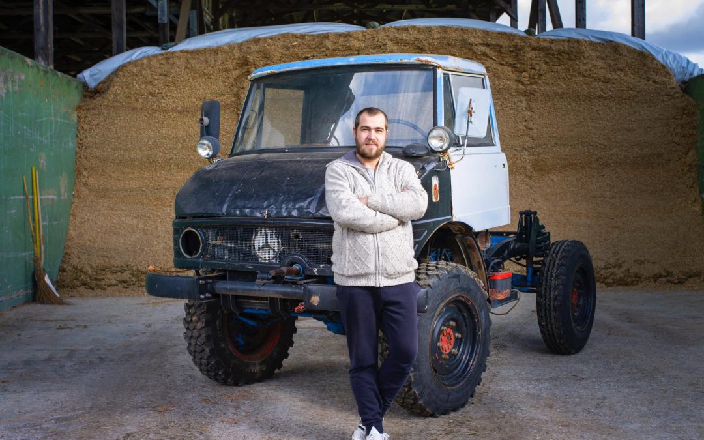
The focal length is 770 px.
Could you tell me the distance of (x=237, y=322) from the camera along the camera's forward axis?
19.1 feet

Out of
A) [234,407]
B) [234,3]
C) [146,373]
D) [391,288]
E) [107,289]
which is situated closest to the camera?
[391,288]

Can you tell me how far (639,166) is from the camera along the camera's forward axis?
451 inches

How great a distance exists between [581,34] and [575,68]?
0.57 metres

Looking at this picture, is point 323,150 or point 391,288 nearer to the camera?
point 391,288

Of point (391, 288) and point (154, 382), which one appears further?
point (154, 382)

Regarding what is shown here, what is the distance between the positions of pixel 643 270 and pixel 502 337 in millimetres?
4025

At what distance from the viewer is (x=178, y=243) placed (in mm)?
5355

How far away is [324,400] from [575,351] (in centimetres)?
258

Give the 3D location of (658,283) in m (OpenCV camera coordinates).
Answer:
(4.22, 0.88, 10.65)

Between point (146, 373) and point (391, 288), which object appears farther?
point (146, 373)

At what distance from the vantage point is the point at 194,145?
39.7 ft

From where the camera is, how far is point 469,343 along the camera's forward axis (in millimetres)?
5172

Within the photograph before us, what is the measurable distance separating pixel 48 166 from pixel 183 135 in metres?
2.20

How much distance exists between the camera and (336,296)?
4473 millimetres

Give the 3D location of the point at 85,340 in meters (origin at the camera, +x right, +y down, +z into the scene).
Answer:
(-2.64, 1.19, 7.64)

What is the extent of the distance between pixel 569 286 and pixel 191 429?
3546mm

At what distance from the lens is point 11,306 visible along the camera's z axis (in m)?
9.49

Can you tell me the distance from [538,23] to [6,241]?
11164 mm

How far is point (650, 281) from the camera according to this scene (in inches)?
420

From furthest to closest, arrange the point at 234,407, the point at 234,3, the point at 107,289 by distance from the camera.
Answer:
the point at 234,3 > the point at 107,289 > the point at 234,407

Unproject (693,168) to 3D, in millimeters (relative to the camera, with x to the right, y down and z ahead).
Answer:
(4983, -752, 11289)

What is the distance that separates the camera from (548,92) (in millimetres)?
11852
